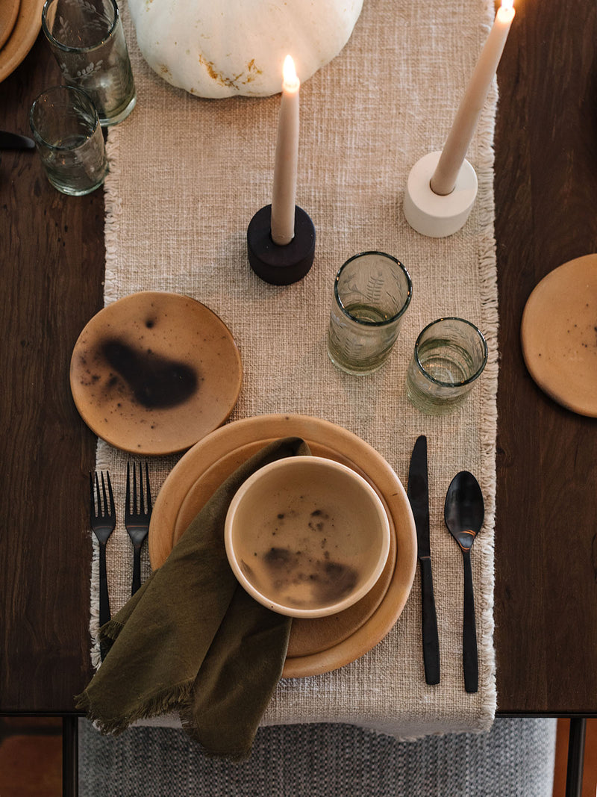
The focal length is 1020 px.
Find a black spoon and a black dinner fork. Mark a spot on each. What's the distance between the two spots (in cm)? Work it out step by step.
Black spoon: at (466, 534), depth ~ 98.2 cm
Black dinner fork: at (102, 533), depth ~ 98.1 cm
Gap across the image ~ 34.9 cm
Depth gap = 98.2 - 98.1 = 0.1 cm
Distance = sqrt(gap across the image**2 + depth gap**2) = sqrt(34.9**2 + 0.1**2) = 34.9 cm
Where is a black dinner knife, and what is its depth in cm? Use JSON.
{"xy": [424, 556], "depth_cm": 97.4}
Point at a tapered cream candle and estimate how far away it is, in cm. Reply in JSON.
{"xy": [286, 158], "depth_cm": 88.4}
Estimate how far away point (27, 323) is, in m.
1.036
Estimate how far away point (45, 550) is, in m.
0.985
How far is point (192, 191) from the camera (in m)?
1.080
